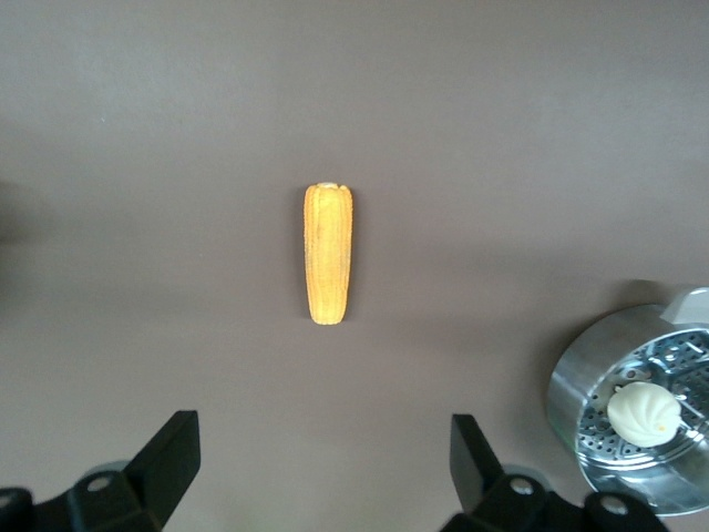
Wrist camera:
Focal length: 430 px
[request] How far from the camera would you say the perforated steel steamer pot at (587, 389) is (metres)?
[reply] I'd say 0.454 metres.
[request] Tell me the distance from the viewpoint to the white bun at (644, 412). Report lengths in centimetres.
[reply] It's 50.1 centimetres away.
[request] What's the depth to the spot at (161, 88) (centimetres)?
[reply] Approximately 44.3 centimetres.
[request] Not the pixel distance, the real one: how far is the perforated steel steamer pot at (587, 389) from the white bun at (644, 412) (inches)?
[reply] roughly 4.4 inches
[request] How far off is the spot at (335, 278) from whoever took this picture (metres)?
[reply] I'd estimate 0.456 metres.
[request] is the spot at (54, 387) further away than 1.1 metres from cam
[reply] nope
